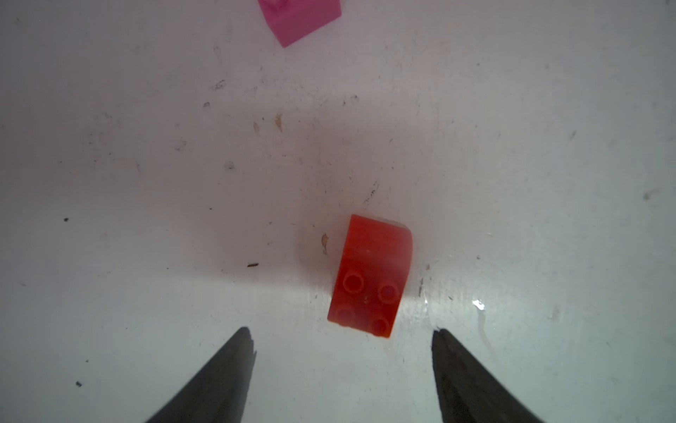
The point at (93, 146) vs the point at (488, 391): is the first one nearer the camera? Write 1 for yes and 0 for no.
0
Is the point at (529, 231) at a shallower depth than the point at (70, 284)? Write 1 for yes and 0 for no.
1
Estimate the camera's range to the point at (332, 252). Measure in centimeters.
12.9 centimeters
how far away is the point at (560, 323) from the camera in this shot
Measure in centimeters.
12.3 centimeters
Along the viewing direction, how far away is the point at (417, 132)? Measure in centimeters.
11.5 centimeters
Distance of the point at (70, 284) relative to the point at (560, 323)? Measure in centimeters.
28.4 centimeters
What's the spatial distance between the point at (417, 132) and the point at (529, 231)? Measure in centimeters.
7.3 centimeters
